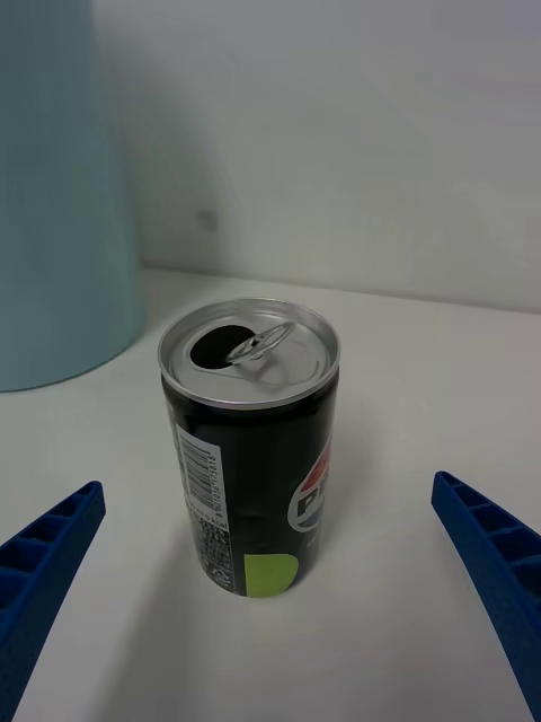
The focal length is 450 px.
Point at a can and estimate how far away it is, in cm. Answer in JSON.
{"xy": [250, 445], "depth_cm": 11.7}
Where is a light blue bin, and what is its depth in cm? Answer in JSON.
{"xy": [62, 192], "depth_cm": 22.7}
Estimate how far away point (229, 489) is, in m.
0.13
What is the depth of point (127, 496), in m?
0.21
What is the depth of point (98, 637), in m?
0.16
